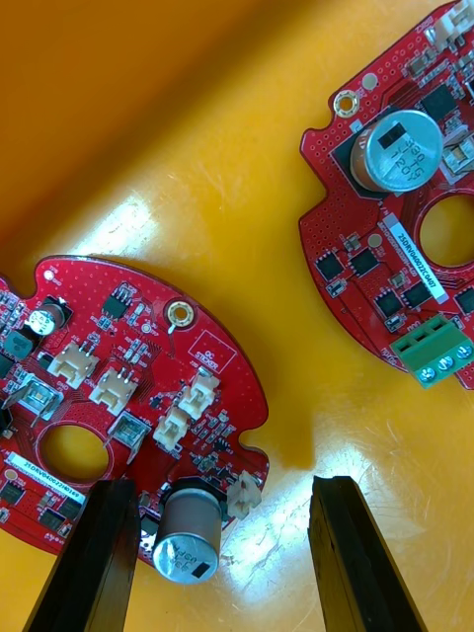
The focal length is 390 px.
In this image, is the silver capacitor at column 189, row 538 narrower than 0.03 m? Yes
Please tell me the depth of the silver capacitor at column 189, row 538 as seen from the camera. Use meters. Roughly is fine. Around 0.09 m
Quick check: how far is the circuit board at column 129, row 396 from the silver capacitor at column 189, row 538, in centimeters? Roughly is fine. Around 4 cm
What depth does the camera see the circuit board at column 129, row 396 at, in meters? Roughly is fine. Around 0.10 m
